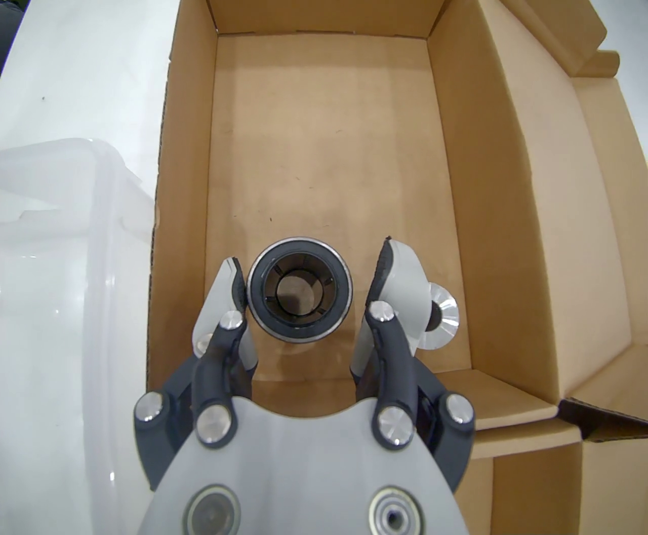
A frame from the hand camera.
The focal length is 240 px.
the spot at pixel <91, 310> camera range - 0.087 m.
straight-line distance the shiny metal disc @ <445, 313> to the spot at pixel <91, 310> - 0.166 m.
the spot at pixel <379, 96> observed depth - 0.213 m.
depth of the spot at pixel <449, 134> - 0.202 m.
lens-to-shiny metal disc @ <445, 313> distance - 0.136 m.
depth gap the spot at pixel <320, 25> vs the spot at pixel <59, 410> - 0.046 m.
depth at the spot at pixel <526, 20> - 0.191 m.
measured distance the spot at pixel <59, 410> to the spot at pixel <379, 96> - 0.369 m.
